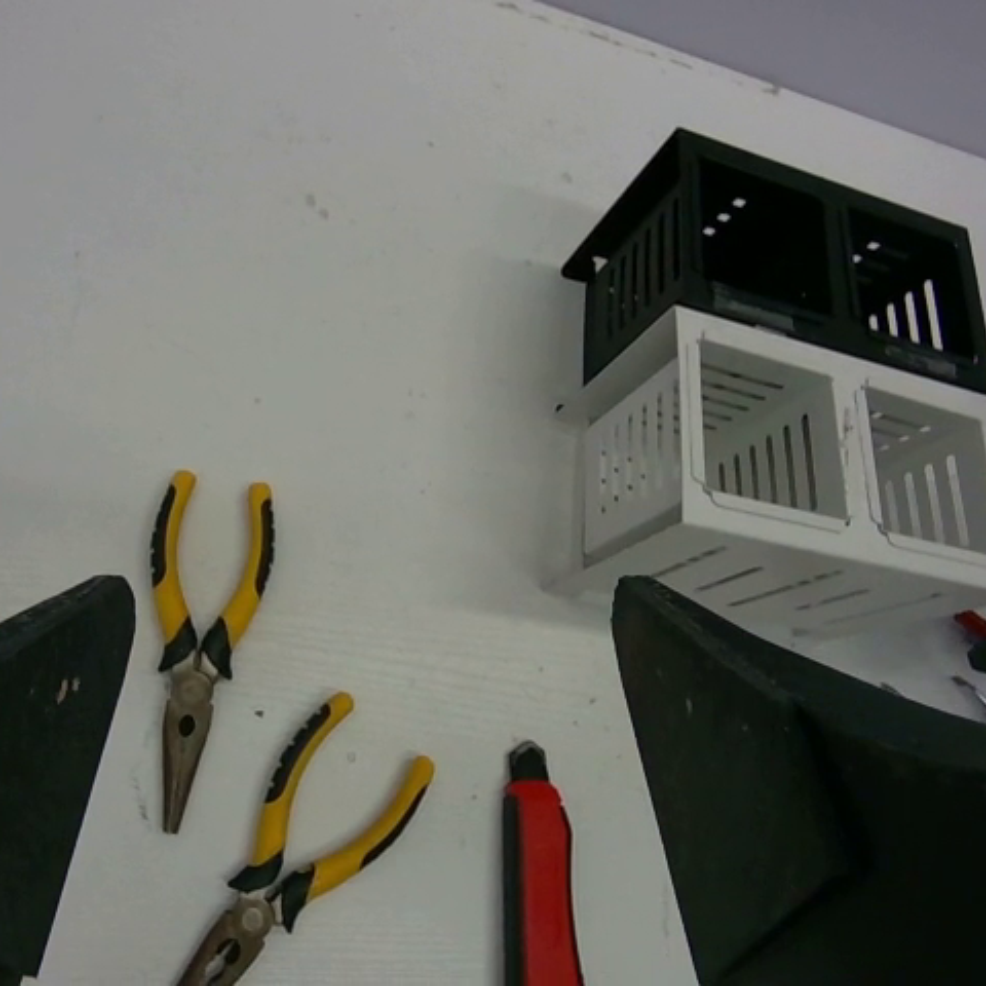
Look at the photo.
- Mirror this picture across its vertical midline: is the white container seen at [804, 487] now right or left of centre? Format: JSON
- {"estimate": "left"}
- Viewed in portrait after a clockwise quarter-turn, does the black box seen at [722, 231] lie toward the bottom or top? Format: JSON
- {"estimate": "bottom"}
